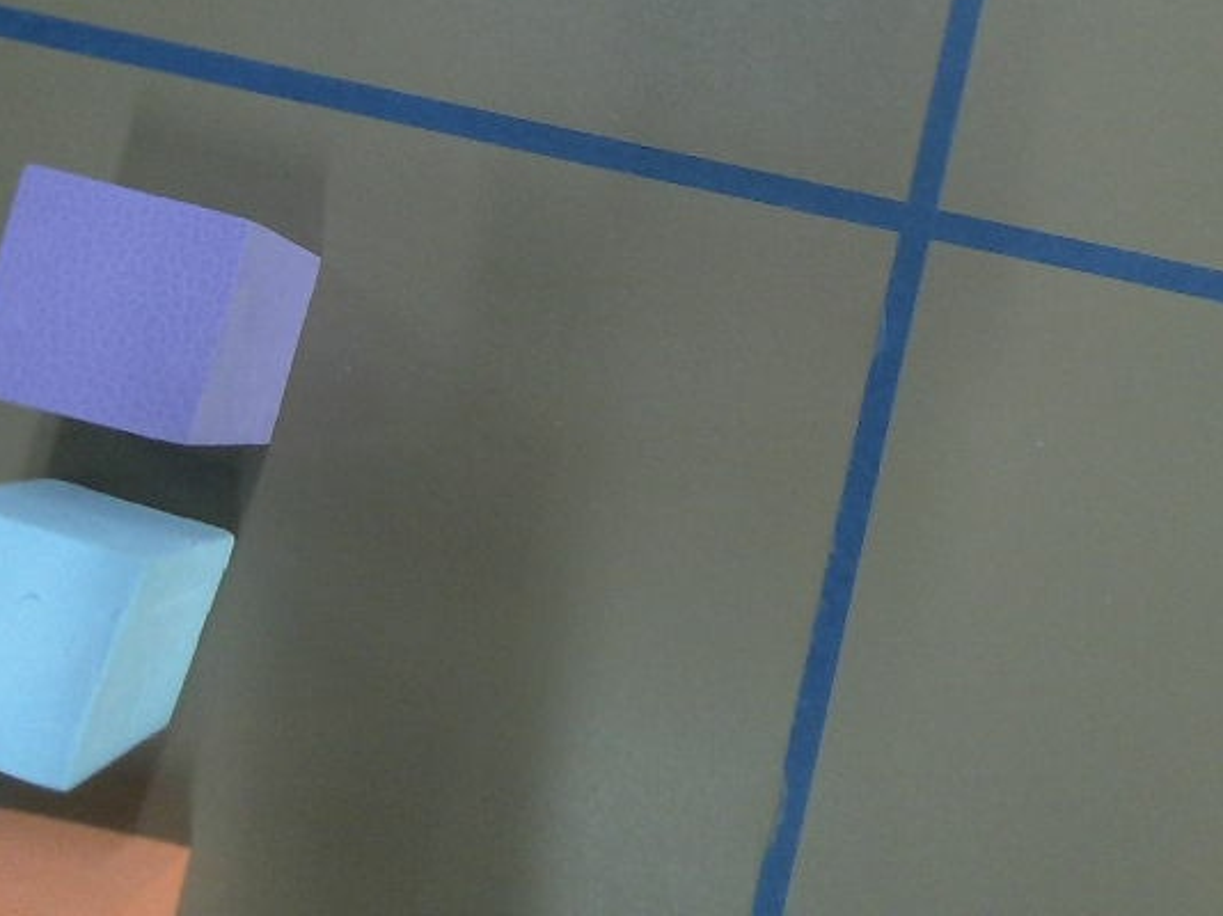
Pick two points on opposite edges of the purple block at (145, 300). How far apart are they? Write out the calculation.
Real span ≈ 6.0 cm
Opposite edges: (112, 428), (171, 200)
Span in pixels = √((171 − 112)² + (428 − 200)²) = 236 px
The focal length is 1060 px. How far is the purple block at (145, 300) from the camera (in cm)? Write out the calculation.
Distance from the camera = focal length × real span ÷ span in pixels = 1060 × 6.0 ÷ 236 = 26.9 cm
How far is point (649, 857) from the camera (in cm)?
32.9
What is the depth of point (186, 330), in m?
0.27
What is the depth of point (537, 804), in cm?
32.8
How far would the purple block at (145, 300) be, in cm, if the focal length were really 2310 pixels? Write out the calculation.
Distance from the camera = focal length × real span ÷ span in pixels = 2310 × 6.0 ÷ 236 = 58.7 cm
